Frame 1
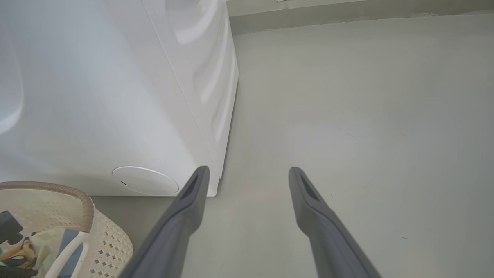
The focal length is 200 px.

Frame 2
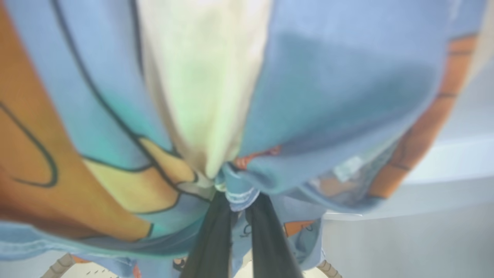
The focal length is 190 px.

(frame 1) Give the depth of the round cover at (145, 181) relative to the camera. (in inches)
13.0 inches.
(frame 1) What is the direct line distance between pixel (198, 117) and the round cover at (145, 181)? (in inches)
5.7 inches.
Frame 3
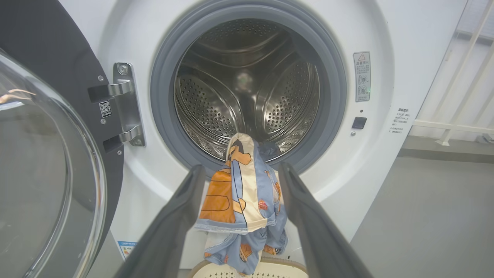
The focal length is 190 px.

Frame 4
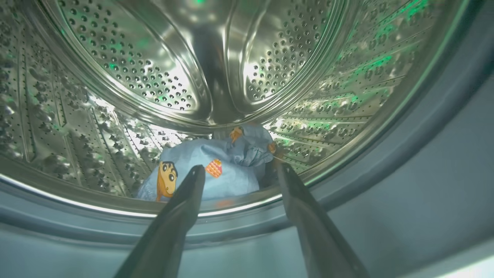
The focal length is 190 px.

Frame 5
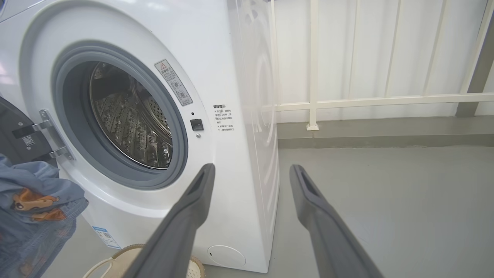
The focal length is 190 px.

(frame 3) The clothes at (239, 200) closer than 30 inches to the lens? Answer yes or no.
Yes.
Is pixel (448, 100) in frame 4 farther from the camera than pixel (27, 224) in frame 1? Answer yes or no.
No.
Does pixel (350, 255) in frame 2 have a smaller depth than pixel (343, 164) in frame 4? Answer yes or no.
No.
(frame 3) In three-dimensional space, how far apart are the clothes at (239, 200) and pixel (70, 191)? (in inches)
9.6 inches.
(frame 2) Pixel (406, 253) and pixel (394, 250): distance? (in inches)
1.2 inches.
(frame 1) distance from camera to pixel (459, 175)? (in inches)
13.6 inches.
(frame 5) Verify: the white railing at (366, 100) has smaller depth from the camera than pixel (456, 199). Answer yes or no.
No.
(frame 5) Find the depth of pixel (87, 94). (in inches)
18.6 inches.
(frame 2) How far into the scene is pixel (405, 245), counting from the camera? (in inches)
14.7 inches.
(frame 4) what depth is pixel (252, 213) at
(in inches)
6.9 inches.
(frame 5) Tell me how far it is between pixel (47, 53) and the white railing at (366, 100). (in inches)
51.7 inches.
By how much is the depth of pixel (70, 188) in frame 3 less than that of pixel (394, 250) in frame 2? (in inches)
6.2 inches.
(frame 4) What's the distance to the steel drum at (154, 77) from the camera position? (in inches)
14.7 inches.
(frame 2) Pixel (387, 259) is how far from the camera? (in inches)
14.0 inches.
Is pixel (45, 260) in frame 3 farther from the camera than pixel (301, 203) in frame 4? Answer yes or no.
Yes.
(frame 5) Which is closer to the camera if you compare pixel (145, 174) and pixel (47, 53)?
Pixel (47, 53).
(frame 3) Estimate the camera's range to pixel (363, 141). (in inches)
14.3 inches.
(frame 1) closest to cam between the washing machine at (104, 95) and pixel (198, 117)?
The washing machine at (104, 95).
